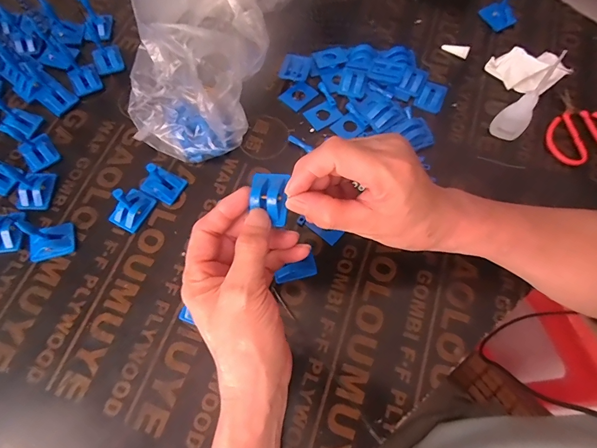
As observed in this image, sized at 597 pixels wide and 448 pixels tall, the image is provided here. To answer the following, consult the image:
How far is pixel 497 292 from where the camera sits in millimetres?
385

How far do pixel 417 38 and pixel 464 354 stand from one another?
1.377ft

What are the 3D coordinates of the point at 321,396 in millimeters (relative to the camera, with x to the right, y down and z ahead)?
(21, 159, 339)

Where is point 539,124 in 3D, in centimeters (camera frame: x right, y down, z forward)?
(30.0, -12.3, 45.9)

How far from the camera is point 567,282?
0.333 meters

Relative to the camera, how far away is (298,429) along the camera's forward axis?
331mm

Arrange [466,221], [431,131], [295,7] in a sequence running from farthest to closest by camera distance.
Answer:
[295,7] → [431,131] → [466,221]

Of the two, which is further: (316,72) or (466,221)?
(316,72)

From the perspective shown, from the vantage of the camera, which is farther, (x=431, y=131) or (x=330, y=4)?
(x=330, y=4)

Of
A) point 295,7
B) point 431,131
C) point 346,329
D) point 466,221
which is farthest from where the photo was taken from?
point 295,7

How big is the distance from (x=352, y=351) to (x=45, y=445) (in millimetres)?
284

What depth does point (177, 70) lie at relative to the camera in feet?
1.267

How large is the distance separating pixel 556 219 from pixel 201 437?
381mm

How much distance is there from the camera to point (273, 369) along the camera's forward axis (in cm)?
25.9

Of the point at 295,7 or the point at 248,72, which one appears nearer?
the point at 248,72

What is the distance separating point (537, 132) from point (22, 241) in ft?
1.997

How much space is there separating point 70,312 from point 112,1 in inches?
18.06

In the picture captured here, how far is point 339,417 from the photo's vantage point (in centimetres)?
33.6

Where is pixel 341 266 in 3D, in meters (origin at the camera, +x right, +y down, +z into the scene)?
(0.047, 0.046, 0.400)

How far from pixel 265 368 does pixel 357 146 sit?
0.168m

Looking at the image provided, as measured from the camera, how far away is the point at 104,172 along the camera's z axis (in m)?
0.431

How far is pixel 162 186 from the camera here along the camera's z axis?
0.411 meters

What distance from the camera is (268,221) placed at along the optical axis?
0.295m
